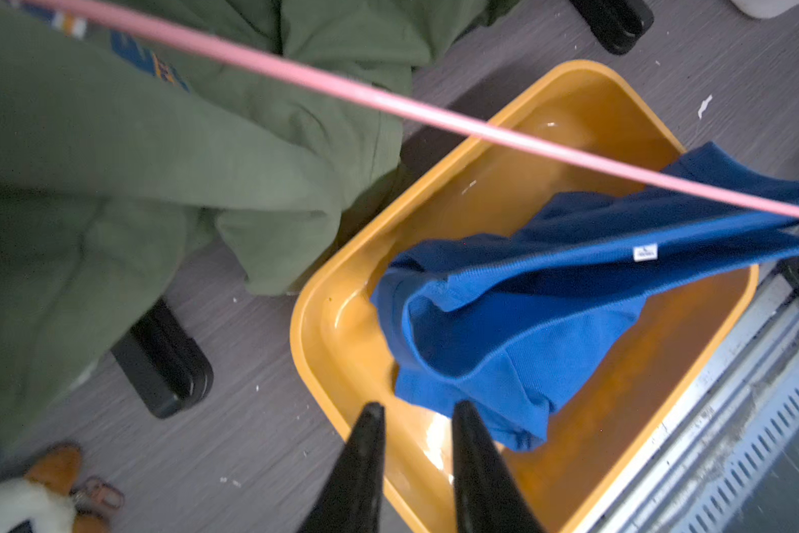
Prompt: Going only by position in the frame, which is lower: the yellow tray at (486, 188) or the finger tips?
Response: the finger tips

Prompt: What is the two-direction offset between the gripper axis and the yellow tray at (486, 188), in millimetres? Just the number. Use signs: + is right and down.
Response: [73, 32]

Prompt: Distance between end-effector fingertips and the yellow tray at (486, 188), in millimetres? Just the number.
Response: 271

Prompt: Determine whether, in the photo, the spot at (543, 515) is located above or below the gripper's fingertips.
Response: below

